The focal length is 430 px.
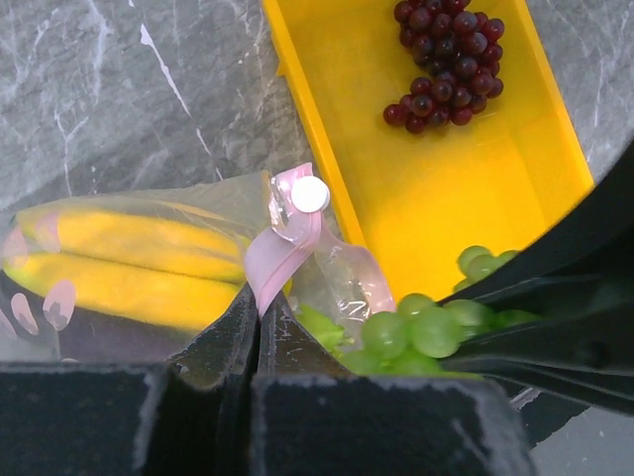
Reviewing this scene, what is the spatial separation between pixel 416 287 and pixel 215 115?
0.258 m

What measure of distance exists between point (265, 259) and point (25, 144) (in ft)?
1.136

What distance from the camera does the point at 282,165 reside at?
1.359 ft

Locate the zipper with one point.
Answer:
[285,253]

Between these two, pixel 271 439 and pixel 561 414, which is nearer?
pixel 271 439

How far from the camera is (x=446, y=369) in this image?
0.173 meters

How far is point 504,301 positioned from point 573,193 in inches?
12.98

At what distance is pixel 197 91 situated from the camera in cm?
40.1

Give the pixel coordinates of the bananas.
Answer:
(128, 289)

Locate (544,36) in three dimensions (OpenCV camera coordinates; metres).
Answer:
(0.257, -0.229, 0.504)

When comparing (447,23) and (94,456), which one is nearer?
(94,456)

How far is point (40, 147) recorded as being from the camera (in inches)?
14.25

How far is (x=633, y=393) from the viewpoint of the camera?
0.148 meters

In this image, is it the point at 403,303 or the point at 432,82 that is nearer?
the point at 403,303

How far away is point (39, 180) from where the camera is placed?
1.179ft

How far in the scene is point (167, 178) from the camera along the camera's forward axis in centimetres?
38.7

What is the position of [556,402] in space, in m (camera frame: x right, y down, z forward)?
(0.246, 0.169, 0.457)

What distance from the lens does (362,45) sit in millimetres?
443

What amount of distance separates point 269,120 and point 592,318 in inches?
13.50
